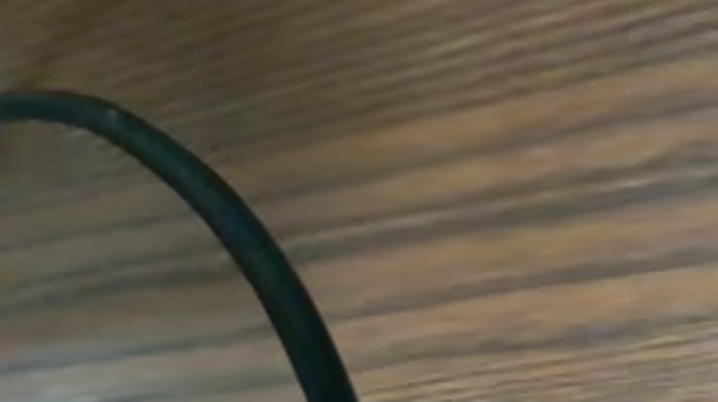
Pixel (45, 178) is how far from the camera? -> Estimated at 6.0 in.
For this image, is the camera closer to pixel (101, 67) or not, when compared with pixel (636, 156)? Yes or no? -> No.
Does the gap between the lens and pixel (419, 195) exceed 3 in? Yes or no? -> Yes.
